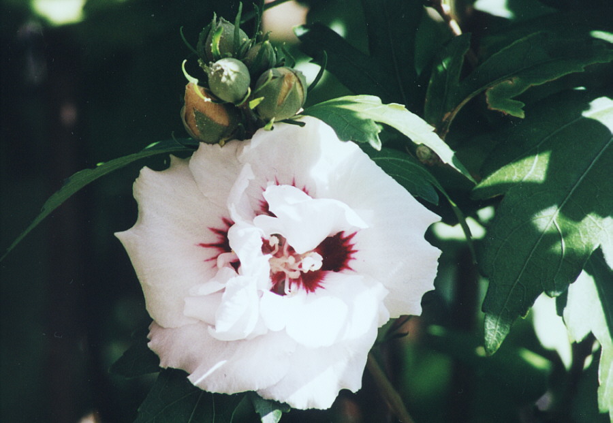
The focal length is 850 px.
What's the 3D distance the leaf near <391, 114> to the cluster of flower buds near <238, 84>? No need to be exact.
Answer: Around 2 in, point to point.
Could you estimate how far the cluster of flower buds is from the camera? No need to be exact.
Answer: Approximately 9 in.
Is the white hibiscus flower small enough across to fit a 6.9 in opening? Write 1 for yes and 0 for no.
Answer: 1
